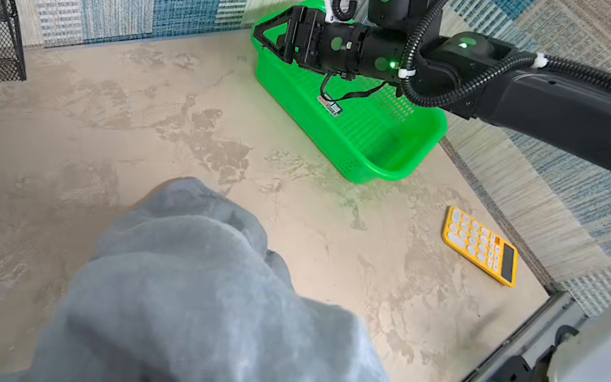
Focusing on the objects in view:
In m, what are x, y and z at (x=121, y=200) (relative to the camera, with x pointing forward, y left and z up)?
(0.492, 0.270, -0.013)

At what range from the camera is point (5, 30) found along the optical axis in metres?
0.444

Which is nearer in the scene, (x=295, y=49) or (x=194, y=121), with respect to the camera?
(x=295, y=49)

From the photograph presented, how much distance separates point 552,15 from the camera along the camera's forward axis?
0.661m

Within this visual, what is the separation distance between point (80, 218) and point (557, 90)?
0.550 metres

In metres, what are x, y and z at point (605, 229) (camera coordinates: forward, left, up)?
(0.723, -0.509, -0.053)

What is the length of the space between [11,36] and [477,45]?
0.602 meters

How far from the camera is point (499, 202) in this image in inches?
33.48

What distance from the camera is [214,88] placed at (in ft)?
2.131

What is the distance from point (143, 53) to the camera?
61.5 centimetres

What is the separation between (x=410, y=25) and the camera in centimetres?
37.6

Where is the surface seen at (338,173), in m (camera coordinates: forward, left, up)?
(0.690, -0.055, 0.035)

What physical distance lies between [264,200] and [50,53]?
44.1 cm

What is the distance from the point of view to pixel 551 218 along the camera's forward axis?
78.2cm

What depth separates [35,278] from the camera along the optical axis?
41.1cm

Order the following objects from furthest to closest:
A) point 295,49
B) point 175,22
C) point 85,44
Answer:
point 175,22, point 85,44, point 295,49

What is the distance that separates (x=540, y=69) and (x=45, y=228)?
58.2cm

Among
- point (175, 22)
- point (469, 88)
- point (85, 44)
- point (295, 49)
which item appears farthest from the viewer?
point (175, 22)

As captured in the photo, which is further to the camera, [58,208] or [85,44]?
[85,44]

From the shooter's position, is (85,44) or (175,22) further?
(175,22)

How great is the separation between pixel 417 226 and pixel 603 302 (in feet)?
1.150

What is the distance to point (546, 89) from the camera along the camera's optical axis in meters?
0.336

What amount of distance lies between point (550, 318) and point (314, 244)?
465 millimetres
